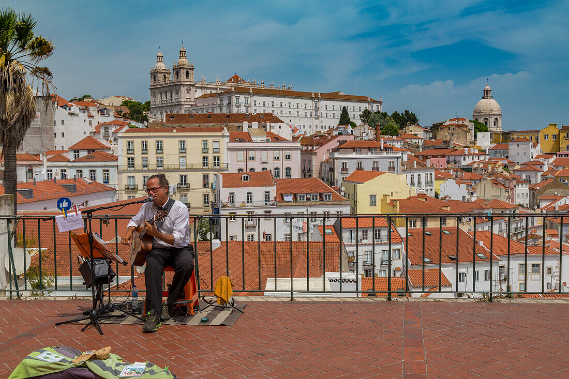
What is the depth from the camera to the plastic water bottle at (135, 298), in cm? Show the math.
Opposite edges: (134, 285), (135, 309)
True size across the line of sight ≈ 27.9 cm
Size in the image = √((135 - 134)² + (309 - 285)²) = 24 px
Focal length ≈ 490 px
Distance from the camera = focal length × true size / size in the image = 490 × 27.9 / 24 = 569.6 cm
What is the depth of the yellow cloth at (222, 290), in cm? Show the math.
Opposite edges: (225, 275), (221, 305)
True size across the line of sight ≈ 34.0 cm
Size in the image = √((225 - 221)² + (305 - 275)²) = 30 px
Distance from the camera = focal length × true size / size in the image = 490 × 34.0 / 30 = 555.3 cm
